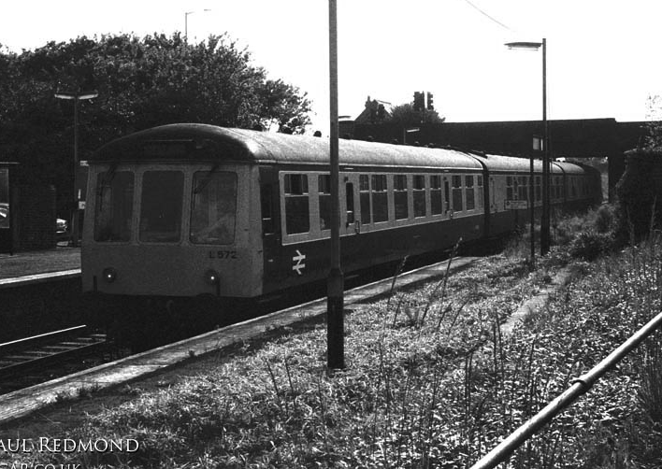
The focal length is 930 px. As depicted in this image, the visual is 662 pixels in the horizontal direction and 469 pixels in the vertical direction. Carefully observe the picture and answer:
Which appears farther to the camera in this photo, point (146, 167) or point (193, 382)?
point (146, 167)

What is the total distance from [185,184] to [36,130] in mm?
32706

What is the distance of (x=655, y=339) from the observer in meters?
6.68

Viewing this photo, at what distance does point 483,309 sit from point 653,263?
8.89 feet

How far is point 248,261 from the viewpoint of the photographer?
12.6 m

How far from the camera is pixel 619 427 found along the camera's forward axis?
6.17m

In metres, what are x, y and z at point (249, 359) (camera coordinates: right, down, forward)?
(-0.88, 1.34, 10.02)

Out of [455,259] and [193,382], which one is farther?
[455,259]

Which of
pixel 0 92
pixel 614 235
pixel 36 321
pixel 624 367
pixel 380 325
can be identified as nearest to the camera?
pixel 624 367

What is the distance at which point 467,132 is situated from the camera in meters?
67.1

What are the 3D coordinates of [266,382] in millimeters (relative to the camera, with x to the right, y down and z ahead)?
(-570, 1318, 8298)

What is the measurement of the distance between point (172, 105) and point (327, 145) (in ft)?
92.0

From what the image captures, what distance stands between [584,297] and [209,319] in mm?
5004

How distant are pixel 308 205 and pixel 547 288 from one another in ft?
14.8

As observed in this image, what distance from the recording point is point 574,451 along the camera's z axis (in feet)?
18.0

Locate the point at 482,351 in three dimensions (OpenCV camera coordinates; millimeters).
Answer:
(1463, 1130, 9017)

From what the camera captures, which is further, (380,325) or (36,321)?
(36,321)

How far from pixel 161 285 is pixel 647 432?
825 cm

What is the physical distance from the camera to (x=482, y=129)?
2641 inches

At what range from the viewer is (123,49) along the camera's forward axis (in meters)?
52.5

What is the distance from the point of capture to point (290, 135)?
15.3 meters

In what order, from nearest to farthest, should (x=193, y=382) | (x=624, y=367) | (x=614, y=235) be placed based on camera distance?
(x=624, y=367)
(x=193, y=382)
(x=614, y=235)

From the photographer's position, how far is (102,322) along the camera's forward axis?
1343cm
